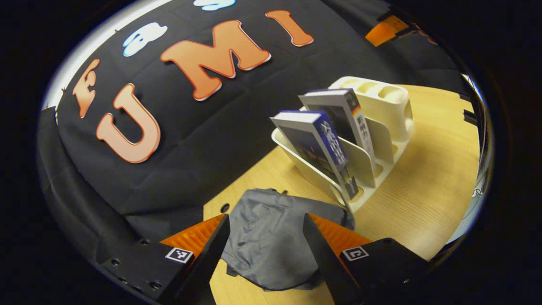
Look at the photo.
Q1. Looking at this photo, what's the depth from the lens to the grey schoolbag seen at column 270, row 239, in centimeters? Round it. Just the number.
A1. 33

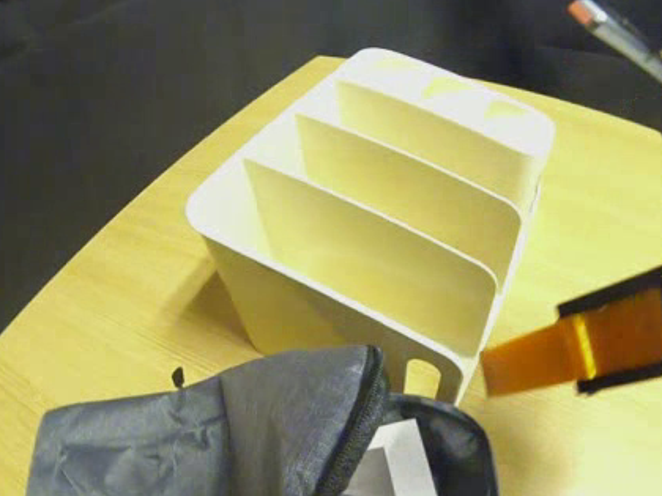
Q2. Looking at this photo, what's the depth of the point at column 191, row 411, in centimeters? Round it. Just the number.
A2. 39

